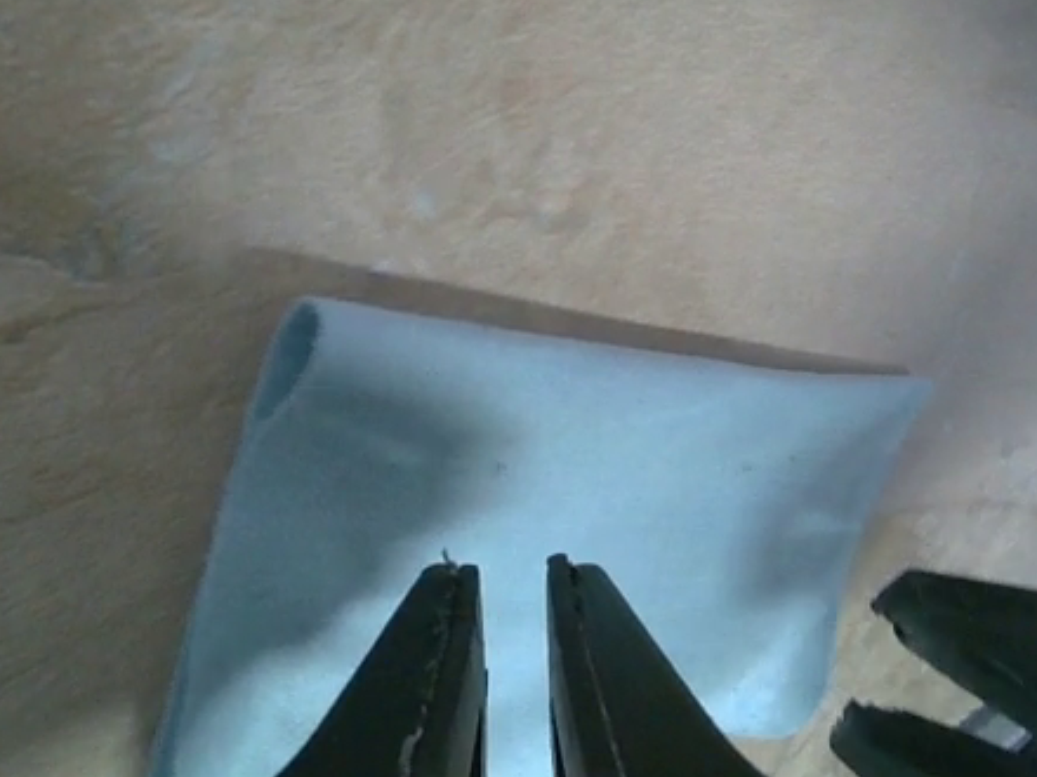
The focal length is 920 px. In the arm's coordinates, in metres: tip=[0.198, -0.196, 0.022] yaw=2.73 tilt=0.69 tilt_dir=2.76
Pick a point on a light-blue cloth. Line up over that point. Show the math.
Light-blue cloth: at (411, 441)
Where the gripper would land: (432, 539)
Error right in the image ≈ -0.002 m
Error up in the image ≈ 0.014 m
Image right, in the arm's axes = (cos(yaw), sin(yaw)) = (cos(2.73), sin(2.73)) = (-0.916, 0.400)
Image up, in the arm's axes = (-sin(yaw), cos(yaw)) = (-0.400, -0.916)
Move = error right × image right + error up × image up = -0.002 × (-0.916, 0.400) + 0.014 × (-0.400, -0.916) = (-0.004, -0.014) m
New position = tip + move = (0.198, -0.196) + (-0.004, -0.014) = (0.194, -0.210) m
Length of the move = √((-0.004)² + (-0.014)²) = 0.015 m
Lined up before the move (within 0.02 m)? 0.015 < 0.02, so yes
